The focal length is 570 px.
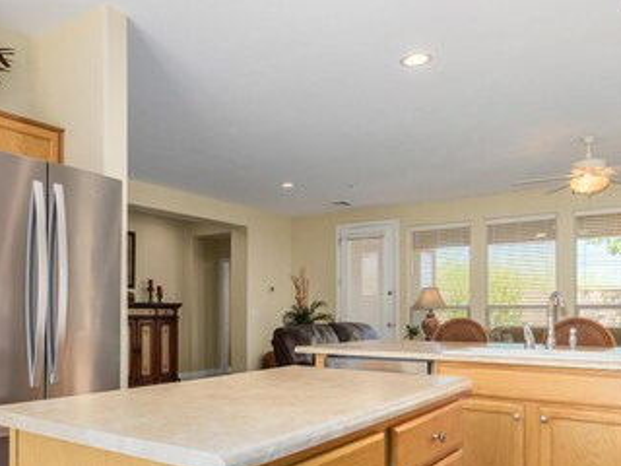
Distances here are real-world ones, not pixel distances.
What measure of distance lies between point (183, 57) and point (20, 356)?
2.07 meters

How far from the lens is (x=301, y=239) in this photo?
9.34 meters

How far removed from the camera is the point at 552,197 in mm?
7498

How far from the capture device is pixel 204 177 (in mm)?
6420

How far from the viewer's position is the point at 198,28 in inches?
123

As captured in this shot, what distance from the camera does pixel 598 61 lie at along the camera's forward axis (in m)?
3.82

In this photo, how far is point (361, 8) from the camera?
306 cm

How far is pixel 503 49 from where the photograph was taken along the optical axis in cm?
360

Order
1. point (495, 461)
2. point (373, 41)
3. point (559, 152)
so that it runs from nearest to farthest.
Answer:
1. point (495, 461)
2. point (373, 41)
3. point (559, 152)

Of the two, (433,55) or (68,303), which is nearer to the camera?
(68,303)

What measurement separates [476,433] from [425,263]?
18.3 feet

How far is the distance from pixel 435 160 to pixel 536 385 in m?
3.63

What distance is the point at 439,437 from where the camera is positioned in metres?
1.62

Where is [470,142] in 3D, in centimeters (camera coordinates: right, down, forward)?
(137, -77, 547)

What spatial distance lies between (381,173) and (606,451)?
170 inches

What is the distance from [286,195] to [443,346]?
4461 millimetres

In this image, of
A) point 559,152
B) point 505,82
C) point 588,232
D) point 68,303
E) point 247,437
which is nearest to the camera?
point 247,437

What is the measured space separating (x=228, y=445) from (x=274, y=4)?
2.52 metres

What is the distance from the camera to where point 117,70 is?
2.89 meters

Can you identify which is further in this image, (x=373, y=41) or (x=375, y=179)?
(x=375, y=179)

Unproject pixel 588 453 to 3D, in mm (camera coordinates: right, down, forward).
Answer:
(1176, 956, 2552)

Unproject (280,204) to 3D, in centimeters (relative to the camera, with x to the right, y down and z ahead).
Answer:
(-47, -37, 823)

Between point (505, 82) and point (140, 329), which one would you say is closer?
point (505, 82)
